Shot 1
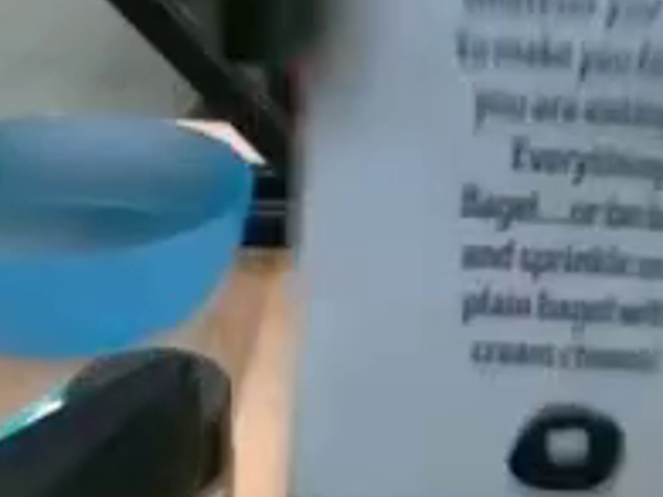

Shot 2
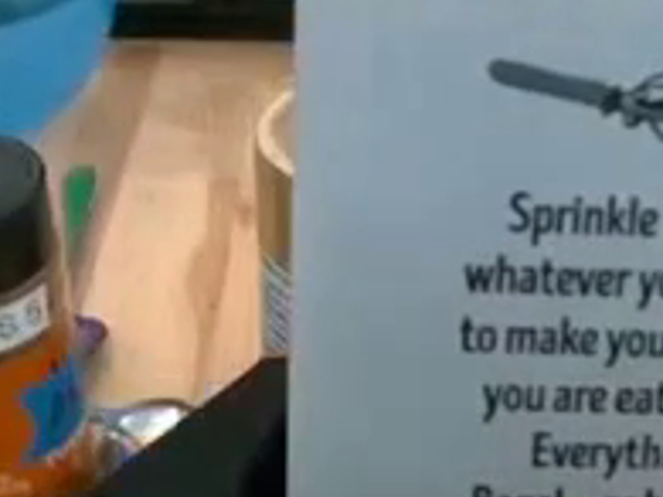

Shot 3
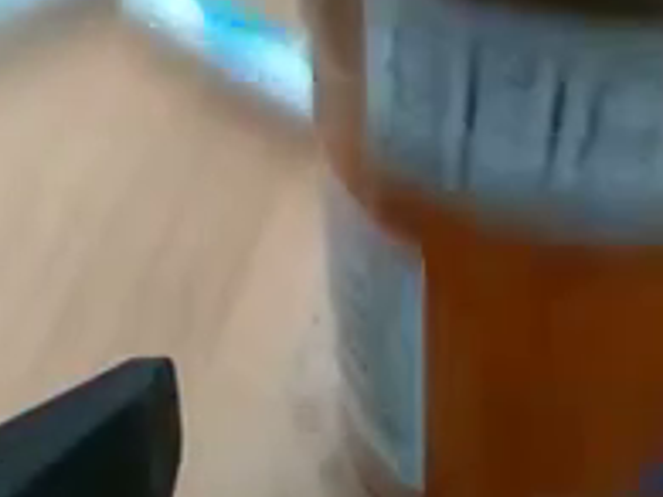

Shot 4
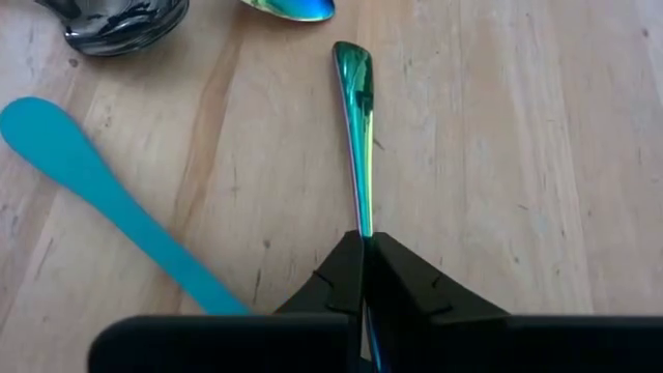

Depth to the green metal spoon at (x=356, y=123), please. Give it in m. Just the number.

0.101

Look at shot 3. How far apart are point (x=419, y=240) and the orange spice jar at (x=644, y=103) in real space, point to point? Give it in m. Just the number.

0.021

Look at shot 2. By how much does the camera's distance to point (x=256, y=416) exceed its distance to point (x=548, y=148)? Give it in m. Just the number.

0.025

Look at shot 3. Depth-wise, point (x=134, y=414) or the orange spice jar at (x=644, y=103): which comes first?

orange spice jar at (x=644, y=103)

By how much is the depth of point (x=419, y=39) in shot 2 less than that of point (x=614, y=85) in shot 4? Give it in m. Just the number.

0.032

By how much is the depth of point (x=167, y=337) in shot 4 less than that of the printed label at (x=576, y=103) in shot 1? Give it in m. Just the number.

0.048

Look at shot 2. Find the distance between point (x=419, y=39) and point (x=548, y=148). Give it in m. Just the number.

0.010

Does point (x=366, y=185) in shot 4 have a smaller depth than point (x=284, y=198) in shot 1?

yes

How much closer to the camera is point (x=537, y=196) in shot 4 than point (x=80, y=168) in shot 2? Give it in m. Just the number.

0.368

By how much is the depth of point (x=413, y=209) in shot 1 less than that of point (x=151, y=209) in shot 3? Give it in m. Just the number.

0.078

